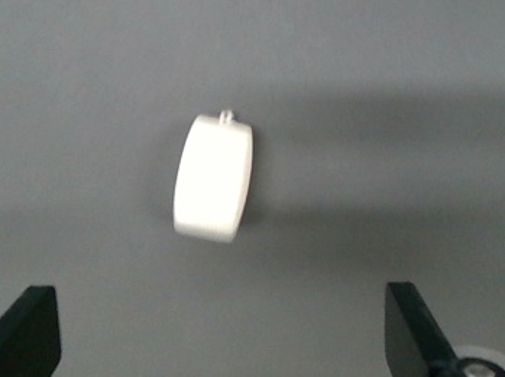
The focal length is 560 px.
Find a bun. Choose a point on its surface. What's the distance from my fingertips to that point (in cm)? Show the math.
Where the fingertips would meet: pixel (224, 320), depth ≈ 16.4 cm
Bun: pixel (217, 176), depth ≈ 29.7 cm
Ahead = object depth - fingertip depth = 29.7 - 16.4 = 13.3 cm
Right of the fingertips ≈ -1.2 cm
Down from the fingertips ≈ -2.6 cm
Distance = sqrt(ahead^2 + right^2 + down^2) = sqrt(13.3^2 + (-1.2)^2 + (-2.6)^2) = 13.6 cm
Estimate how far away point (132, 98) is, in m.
0.323
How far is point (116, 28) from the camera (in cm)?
31.6
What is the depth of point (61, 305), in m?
0.346
